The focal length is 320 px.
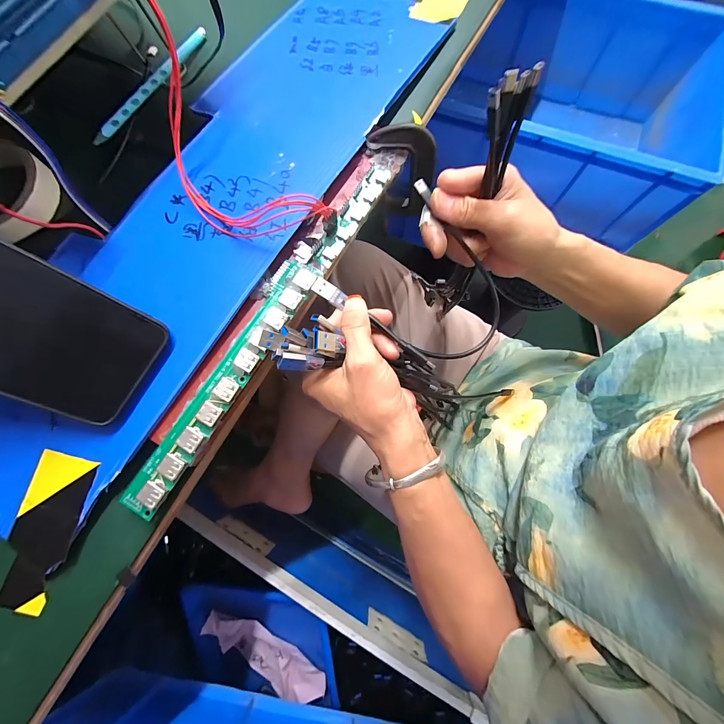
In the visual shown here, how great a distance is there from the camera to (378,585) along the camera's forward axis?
1.827 ft

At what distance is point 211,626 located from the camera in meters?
0.522

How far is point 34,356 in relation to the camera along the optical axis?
0.190 meters

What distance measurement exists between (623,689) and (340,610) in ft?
1.215

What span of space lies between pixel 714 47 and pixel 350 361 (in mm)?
859

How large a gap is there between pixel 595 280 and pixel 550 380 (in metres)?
0.122

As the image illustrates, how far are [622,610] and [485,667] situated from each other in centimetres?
10.3

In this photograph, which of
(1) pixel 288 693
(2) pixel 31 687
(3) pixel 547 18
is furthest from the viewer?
(3) pixel 547 18

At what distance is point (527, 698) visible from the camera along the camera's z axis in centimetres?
18.3

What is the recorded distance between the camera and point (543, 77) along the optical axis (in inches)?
25.28

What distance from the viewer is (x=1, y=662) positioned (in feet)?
0.639

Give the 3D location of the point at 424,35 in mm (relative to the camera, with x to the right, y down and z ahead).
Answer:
(60, -313, 305)

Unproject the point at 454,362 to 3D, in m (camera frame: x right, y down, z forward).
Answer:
(0.126, 0.001, 0.434)

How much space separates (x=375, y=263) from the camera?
0.402m

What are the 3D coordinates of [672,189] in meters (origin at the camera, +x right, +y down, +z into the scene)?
(0.433, -0.240, 0.444)

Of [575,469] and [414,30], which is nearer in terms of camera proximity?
[575,469]

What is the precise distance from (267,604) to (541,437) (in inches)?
17.93

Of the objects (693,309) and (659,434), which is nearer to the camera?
(659,434)

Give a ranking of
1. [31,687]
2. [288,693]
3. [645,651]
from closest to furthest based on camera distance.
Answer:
1. [645,651]
2. [31,687]
3. [288,693]

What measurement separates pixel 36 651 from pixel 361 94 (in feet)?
1.539

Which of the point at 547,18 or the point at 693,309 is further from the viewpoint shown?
the point at 547,18

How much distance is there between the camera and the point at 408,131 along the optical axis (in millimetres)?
252

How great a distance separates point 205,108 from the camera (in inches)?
10.81
